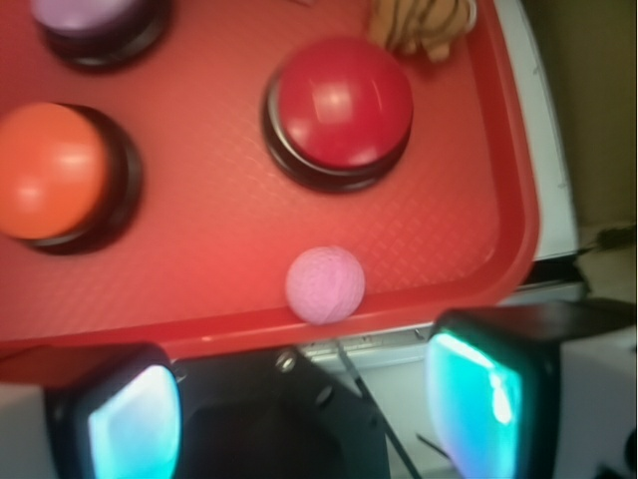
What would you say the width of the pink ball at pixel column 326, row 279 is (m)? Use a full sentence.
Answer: The real-world width of the pink ball at pixel column 326, row 279 is close to 0.040 m.
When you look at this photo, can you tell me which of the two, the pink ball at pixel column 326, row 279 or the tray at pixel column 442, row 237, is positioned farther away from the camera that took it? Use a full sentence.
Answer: Measured from the camera, the farther of the pink ball at pixel column 326, row 279 and the tray at pixel column 442, row 237 is the tray.
